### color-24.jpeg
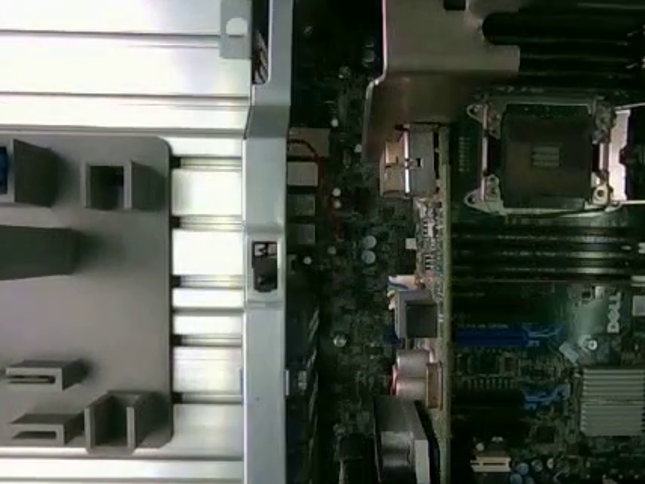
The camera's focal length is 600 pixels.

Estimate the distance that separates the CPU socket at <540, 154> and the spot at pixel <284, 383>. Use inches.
9.3 inches
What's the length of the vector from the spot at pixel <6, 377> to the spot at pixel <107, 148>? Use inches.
6.3 inches
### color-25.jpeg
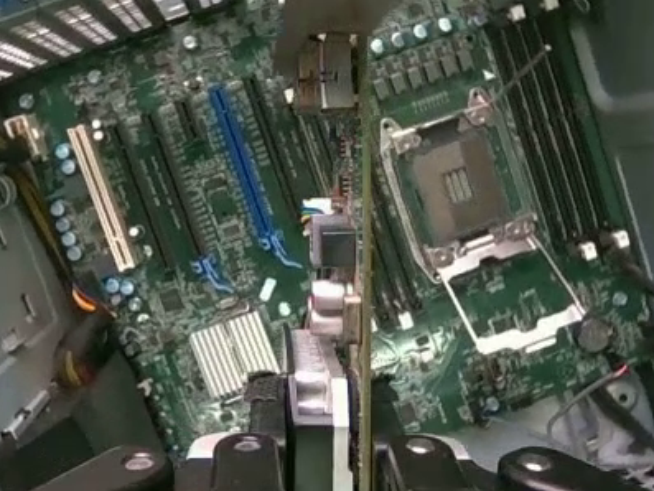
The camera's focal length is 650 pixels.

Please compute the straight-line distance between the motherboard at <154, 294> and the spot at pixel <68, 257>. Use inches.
2.1 inches
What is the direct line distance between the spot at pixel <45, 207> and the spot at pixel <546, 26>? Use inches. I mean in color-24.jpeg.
13.5 inches
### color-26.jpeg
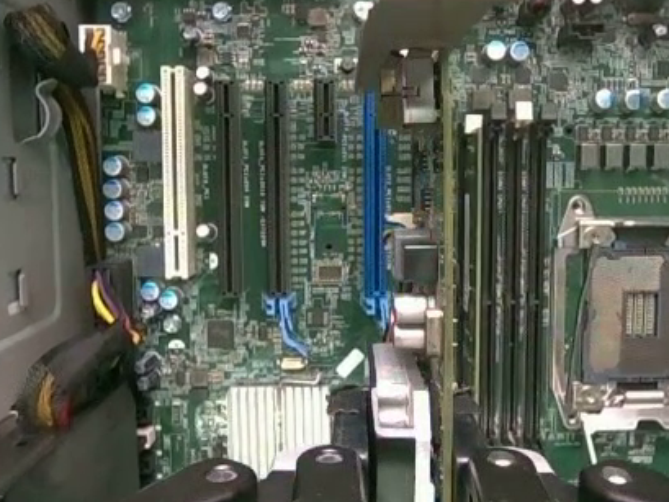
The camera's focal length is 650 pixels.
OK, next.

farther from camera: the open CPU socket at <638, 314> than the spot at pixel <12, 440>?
Yes
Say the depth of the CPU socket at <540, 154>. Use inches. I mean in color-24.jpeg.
14.6 inches
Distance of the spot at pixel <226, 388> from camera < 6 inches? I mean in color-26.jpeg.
No
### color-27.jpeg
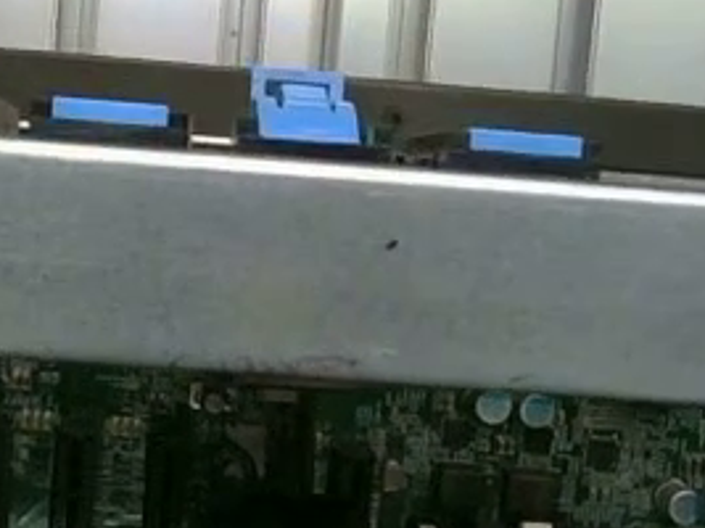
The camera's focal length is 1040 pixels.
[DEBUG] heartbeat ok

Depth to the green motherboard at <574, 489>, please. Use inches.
9.8 inches
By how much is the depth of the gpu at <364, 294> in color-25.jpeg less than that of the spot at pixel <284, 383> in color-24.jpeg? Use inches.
3.8 inches
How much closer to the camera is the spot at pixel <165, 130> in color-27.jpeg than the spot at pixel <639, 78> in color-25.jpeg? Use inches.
9.8 inches
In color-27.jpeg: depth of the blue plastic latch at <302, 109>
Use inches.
4.5 inches
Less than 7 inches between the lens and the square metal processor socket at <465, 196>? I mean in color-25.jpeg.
No
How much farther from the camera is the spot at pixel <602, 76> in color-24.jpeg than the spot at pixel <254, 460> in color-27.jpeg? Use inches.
5.4 inches
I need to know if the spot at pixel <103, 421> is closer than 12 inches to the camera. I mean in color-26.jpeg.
Yes
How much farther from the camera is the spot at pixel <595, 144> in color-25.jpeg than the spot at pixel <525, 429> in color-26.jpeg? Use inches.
4.5 inches
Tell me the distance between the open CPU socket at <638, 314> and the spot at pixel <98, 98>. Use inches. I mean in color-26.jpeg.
9.8 inches
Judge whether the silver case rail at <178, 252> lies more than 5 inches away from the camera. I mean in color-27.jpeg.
No
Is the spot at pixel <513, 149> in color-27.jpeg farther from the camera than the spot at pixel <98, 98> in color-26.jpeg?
No
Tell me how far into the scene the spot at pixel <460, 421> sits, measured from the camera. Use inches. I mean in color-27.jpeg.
9.5 inches
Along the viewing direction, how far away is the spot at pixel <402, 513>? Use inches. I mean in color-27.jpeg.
9.6 inches
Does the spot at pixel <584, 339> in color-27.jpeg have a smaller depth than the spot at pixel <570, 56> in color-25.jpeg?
Yes
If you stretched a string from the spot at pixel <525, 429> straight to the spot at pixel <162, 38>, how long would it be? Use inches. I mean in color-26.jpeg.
9.0 inches
